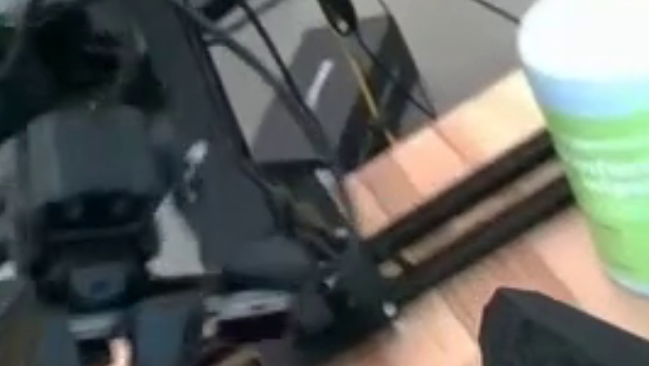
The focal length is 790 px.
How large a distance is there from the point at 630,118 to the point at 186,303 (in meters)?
0.29

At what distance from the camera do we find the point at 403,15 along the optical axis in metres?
2.49

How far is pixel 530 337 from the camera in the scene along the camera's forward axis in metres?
0.10

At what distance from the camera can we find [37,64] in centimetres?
33.0

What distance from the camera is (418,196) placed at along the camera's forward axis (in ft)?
2.49

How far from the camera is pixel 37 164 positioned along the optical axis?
0.28 metres

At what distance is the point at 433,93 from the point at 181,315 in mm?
1928

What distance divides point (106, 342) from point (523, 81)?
1.929ft

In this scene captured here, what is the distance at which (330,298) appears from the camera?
0.67 metres

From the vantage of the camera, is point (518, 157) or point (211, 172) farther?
point (518, 157)

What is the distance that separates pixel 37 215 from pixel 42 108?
2.77 inches

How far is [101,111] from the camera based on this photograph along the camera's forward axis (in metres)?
0.29

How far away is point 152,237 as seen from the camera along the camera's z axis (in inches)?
12.36

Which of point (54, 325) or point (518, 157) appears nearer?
point (54, 325)

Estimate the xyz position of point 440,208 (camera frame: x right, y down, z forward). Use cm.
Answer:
(9.6, 2.2, 71.4)

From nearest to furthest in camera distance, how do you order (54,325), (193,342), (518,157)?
(54,325) < (193,342) < (518,157)

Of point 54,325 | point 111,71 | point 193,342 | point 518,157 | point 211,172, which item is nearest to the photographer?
point 54,325

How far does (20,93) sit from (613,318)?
452mm

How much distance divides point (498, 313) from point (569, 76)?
0.39 meters

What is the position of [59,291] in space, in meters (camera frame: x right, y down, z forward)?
(-0.102, 0.042, 0.293)

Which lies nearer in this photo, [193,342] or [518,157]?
[193,342]

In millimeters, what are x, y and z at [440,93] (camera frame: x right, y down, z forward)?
(292, -235, 2167)

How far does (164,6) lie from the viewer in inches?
23.30
